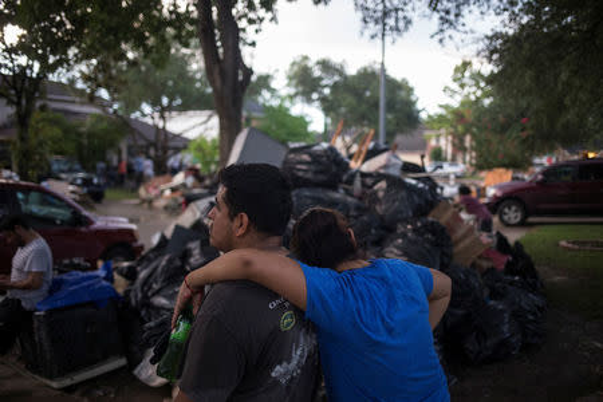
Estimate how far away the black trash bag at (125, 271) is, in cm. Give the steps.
Edge pixels: (114, 271), (138, 271)
Real span ≈ 28.1 cm
Span in the image = 138 − 114 = 24 px
Focal length ≈ 450 px
Depth = focal length × real span ÷ span in the image = 450 × 28.1 ÷ 24 = 526.9 cm
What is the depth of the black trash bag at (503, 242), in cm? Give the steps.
Edge pixels: (502, 233), (504, 254)
Real span ≈ 32.4 cm
Span in the image = √((504 − 502)² + (254 − 233)²) = 21 px
Depth = focal length × real span ÷ span in the image = 450 × 32.4 ÷ 21 = 694.3 cm
